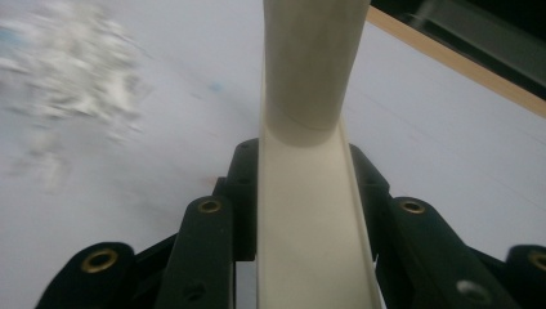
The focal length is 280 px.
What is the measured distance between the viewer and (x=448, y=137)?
0.987 ft

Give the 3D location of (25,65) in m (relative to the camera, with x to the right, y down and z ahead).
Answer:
(-0.217, -0.078, 0.244)

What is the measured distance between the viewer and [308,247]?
0.228ft

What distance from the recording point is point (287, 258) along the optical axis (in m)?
0.068

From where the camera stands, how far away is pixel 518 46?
1303 millimetres

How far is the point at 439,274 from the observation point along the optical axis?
5.1 cm

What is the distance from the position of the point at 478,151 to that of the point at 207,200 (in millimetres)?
327

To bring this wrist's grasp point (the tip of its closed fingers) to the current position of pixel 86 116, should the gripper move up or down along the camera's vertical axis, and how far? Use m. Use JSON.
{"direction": "up", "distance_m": 0.037}

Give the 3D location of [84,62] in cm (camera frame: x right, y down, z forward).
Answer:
(-17.5, -8.5, 25.8)

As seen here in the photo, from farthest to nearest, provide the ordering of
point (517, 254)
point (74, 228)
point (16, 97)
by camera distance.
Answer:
point (16, 97) > point (74, 228) > point (517, 254)

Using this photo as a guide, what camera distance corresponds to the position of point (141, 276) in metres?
0.063

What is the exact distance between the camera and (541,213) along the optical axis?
0.267 m

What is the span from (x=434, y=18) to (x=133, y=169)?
1684 millimetres

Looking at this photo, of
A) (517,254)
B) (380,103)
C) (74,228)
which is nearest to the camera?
(517,254)

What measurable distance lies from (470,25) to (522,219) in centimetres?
149.1

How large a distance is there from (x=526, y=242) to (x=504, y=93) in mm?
247

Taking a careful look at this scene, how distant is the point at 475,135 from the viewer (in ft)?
1.021

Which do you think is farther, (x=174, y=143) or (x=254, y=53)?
(x=254, y=53)

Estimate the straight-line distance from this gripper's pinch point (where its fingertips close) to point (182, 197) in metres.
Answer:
0.122

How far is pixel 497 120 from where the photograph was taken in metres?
0.335

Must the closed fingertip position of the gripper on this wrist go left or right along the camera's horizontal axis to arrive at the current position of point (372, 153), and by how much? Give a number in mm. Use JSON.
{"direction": "right", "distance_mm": 87}

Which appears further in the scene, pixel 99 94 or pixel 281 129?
pixel 99 94

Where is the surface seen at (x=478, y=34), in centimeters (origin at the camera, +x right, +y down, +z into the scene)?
(100.9, -59.0, 136.1)

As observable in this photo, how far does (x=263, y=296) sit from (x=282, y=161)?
3.9cm

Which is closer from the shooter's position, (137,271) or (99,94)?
(137,271)

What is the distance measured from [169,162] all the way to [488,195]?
11.57 inches

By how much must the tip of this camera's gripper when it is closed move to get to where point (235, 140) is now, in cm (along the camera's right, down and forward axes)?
(-4.1, -1.8, 13.0)
